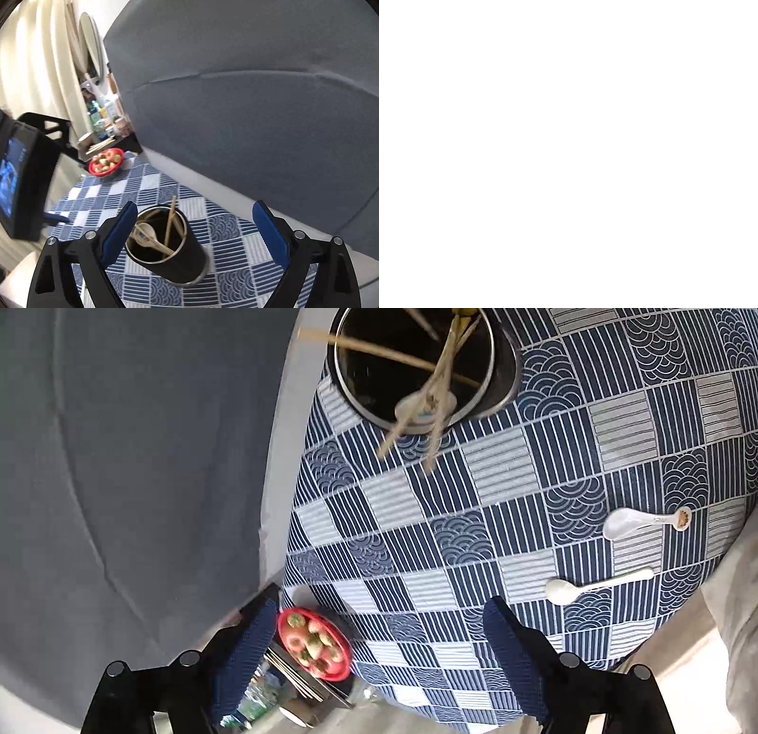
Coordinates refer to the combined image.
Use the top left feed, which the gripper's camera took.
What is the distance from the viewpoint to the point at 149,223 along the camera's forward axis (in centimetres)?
24.4

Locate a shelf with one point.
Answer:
(105, 113)

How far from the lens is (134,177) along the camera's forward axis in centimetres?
59.7

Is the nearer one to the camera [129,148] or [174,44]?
[174,44]

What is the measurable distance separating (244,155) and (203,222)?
196mm

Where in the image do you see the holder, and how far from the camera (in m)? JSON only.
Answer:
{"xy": [190, 258], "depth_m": 0.197}

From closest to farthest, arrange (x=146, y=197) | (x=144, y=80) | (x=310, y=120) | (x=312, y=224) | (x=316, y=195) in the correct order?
(x=310, y=120) → (x=316, y=195) → (x=312, y=224) → (x=144, y=80) → (x=146, y=197)

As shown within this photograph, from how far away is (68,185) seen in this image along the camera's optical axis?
3.693ft

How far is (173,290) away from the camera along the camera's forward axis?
232 mm

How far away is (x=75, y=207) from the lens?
521 mm

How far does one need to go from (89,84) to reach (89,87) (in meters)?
0.029

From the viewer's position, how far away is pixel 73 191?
0.622 meters

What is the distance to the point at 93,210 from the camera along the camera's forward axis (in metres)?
0.488

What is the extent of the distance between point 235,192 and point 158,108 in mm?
346

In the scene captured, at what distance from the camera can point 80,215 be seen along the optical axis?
0.477 meters

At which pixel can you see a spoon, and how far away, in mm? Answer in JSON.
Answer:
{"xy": [145, 233], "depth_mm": 231}

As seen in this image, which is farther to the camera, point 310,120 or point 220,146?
point 220,146

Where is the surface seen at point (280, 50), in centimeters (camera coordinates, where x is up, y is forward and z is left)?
(14.1, 14.8, -12.0)

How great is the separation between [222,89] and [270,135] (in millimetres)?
117

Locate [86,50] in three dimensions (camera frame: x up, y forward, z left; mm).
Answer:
(964, 961, 943)

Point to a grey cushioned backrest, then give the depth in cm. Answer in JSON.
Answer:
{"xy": [244, 93], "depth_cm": 23.3}
